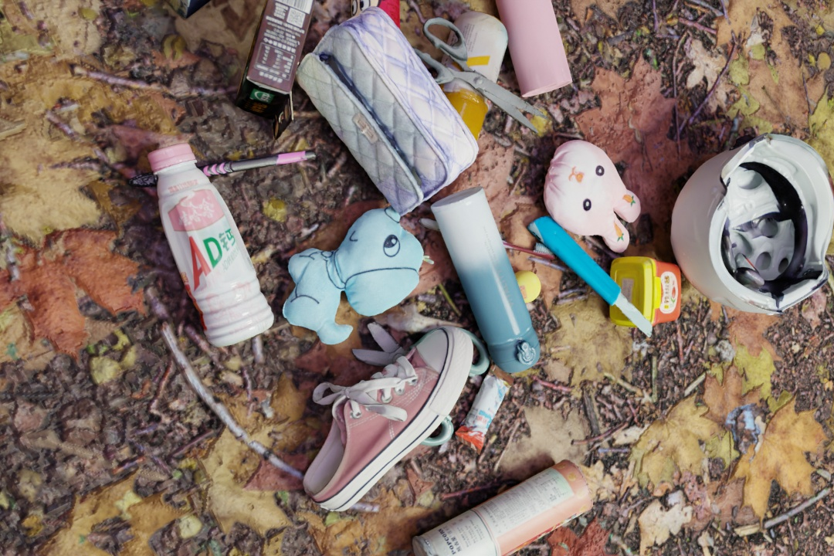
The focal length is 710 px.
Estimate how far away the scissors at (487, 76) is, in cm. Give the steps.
Opposite edges: (480, 13), (534, 132)
True size across the line of sight ≈ 14.4 cm
Size in the image = √((534 − 480)² + (132 − 13)²) = 131 px
Distance from the camera = focal length × true size ÷ size in the image = 710 × 14.4 ÷ 131 = 78.0 cm
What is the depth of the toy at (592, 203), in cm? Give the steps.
Opposite edges: (546, 172), (639, 214)
True size across the line of sight ≈ 13.1 cm
Size in the image = √((639 − 546)² + (214 − 172)²) = 102 px
Distance from the camera = focal length × true size ÷ size in the image = 710 × 13.1 ÷ 102 = 91.2 cm
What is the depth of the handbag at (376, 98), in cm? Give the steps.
Opposite edges: (329, 29), (447, 185)
True size across the line of sight ≈ 20.4 cm
Size in the image = √((447 − 329)² + (185 − 29)²) = 196 px
Distance from the camera = focal length × true size ÷ size in the image = 710 × 20.4 ÷ 196 = 73.9 cm
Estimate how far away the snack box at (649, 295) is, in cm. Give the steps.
Opposite edges: (610, 275), (681, 275)
True size across the line of sight ≈ 9.4 cm
Size in the image = 681 − 610 = 71 px
Distance from the camera = focal length × true size ÷ size in the image = 710 × 9.4 ÷ 71 = 94.0 cm
